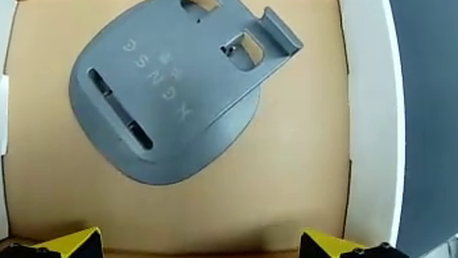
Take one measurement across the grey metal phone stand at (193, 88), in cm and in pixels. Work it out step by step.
Physical size ≈ 7.1 cm
Opposite edges: (123, 12), (238, 137)
Size in the image = √((238 − 123)² + (137 − 12)²) = 170 px
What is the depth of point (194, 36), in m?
0.11
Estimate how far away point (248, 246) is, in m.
0.12
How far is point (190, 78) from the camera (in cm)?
10.6
